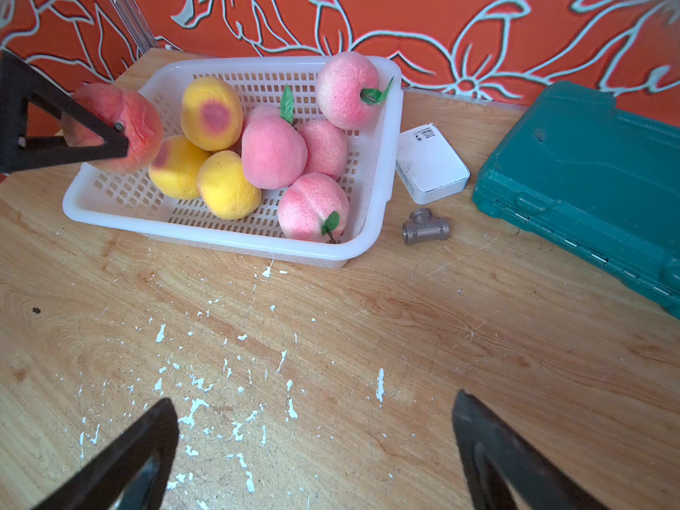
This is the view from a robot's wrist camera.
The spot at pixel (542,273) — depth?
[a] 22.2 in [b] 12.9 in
b
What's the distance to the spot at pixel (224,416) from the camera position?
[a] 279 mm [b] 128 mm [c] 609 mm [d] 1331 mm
a
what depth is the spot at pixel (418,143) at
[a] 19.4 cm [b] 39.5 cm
b
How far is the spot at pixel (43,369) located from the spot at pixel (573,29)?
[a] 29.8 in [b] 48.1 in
a
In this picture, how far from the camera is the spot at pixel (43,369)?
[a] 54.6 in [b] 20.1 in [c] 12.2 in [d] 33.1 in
c
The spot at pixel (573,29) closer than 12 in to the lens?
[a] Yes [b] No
b
